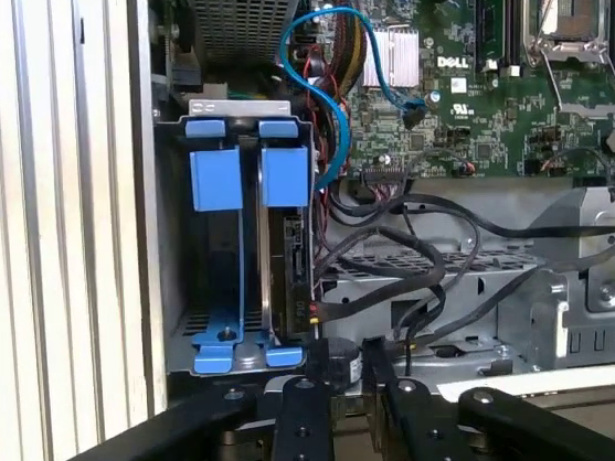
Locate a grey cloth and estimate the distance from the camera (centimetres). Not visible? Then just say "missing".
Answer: missing
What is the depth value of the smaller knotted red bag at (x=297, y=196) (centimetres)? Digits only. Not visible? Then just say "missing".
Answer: missing
Determine whether the point at (x=228, y=386) is located at a distance greater than 5 centimeters from the camera.
Answer: yes
In this picture, how far from the camera is the point at (x=123, y=163) (centimetres)? Digits only.
Answer: 33.0
Is it the case that the point at (x=162, y=215) is closer to the camera than the motherboard at (x=508, y=75)? Not visible? Then just say "missing".
Answer: yes
